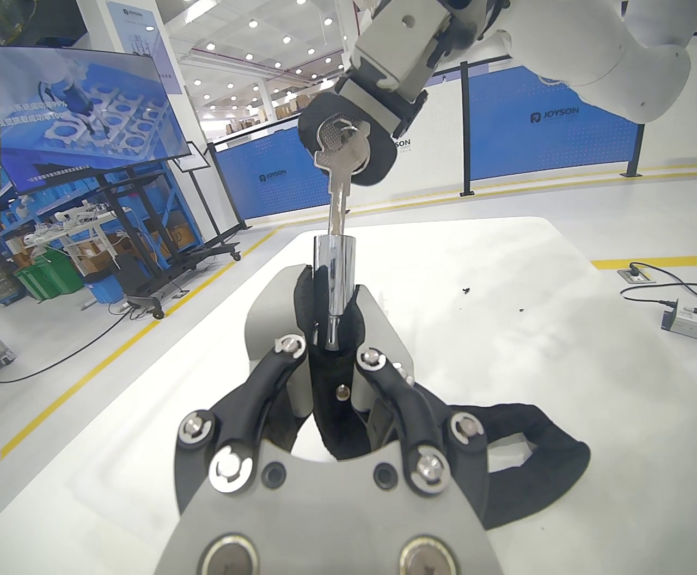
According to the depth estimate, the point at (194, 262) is 247 centimetres from the camera.
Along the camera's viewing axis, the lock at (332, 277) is 11 centimetres out.
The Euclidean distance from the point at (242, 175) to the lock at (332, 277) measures 379 centimetres.
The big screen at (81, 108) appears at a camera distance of 154 centimetres.
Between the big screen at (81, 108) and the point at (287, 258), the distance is 213 centimetres.
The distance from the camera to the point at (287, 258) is 61 centimetres.
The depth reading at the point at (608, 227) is 156 centimetres.
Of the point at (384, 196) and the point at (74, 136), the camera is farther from the point at (384, 196).
